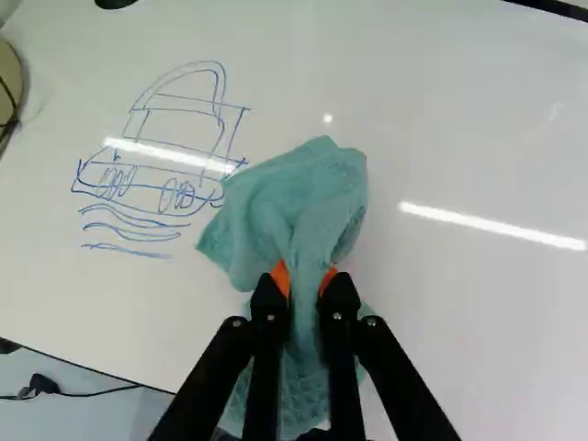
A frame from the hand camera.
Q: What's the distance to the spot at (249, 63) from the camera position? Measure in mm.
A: 291 mm
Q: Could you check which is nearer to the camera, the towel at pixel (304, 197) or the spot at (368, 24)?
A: the towel at pixel (304, 197)
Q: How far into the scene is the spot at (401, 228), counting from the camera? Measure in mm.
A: 236 mm
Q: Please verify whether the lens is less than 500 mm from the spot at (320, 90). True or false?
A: true
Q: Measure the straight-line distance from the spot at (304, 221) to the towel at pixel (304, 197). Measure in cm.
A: 2.3 cm
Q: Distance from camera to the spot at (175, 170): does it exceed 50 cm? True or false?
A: false
